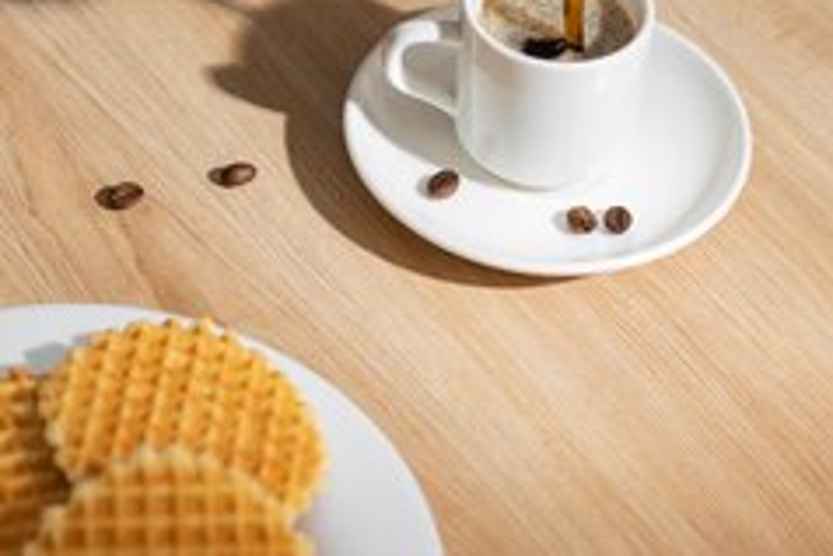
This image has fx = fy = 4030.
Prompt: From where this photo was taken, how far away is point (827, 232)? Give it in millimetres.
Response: 1160 mm

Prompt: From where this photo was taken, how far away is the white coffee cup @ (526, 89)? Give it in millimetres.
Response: 1141 mm

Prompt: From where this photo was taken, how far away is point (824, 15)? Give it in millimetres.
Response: 1240 mm

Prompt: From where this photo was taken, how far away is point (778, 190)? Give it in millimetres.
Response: 1175 mm

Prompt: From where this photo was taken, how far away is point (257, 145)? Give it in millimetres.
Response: 1195 mm

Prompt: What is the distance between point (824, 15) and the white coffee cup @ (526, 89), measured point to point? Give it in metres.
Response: 0.141 m

